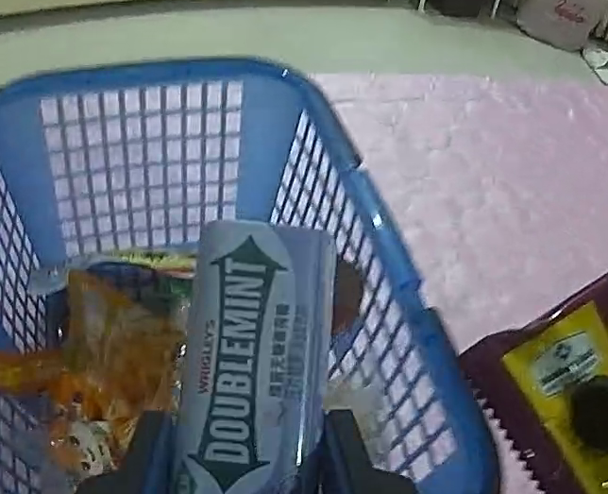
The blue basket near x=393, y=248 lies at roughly 21.9 centimeters from the camera.
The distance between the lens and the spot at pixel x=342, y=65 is 140.8 centimeters.
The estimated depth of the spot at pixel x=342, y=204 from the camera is 25.2 centimeters.
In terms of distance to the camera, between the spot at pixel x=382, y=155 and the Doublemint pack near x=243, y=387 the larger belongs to the spot at pixel x=382, y=155.
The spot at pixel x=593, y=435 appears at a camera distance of 11.1 centimeters.
